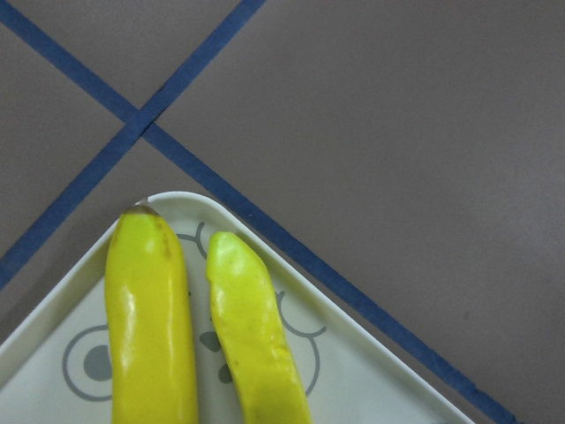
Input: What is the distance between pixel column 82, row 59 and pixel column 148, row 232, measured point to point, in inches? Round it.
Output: 4 in.
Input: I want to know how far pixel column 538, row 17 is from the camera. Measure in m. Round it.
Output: 0.26 m.
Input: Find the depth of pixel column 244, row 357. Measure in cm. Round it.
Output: 18 cm.
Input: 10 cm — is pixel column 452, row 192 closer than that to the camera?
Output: No.
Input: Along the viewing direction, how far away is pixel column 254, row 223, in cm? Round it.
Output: 22 cm.
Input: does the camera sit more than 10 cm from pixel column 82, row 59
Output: Yes.
